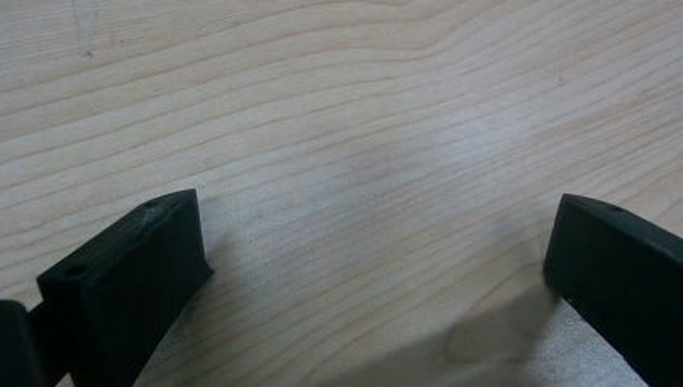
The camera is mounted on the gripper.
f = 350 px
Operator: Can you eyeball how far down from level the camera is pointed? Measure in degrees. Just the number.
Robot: 65
